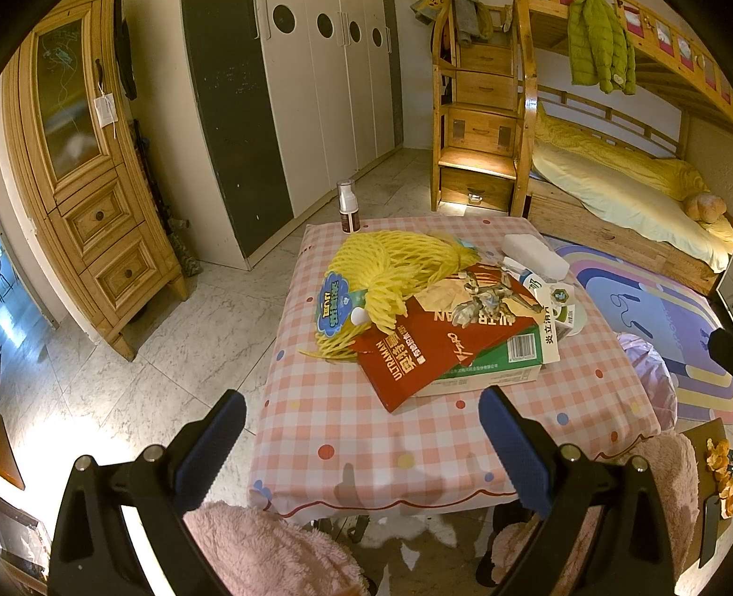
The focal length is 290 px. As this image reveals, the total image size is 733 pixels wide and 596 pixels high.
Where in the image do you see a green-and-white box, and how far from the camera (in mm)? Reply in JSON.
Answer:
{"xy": [499, 363], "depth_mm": 254}

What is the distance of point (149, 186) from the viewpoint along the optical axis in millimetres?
977

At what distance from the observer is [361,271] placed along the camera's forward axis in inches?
10.68

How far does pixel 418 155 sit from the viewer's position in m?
2.381

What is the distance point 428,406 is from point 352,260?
0.541 feet

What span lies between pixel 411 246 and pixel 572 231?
1365mm

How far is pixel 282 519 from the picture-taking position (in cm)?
19.6

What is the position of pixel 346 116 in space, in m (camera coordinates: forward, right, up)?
(1.559, -0.123, 1.142)

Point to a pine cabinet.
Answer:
(85,151)

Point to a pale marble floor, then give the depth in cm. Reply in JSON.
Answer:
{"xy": [175, 353], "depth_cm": 88.1}

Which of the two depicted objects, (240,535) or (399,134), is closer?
(240,535)

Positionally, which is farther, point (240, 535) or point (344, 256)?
point (344, 256)

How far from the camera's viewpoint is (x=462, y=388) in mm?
262

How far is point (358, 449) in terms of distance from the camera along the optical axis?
0.762 ft

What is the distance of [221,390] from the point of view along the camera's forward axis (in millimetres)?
768

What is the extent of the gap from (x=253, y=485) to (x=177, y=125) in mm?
1179

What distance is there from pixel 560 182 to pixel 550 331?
1216mm

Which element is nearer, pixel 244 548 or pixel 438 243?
pixel 244 548

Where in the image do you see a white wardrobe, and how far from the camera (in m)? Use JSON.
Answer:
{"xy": [325, 90], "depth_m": 1.299}

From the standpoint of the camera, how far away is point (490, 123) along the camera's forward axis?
133.1cm

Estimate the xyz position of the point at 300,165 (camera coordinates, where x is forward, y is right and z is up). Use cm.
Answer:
(133.0, -32.9, 66.8)
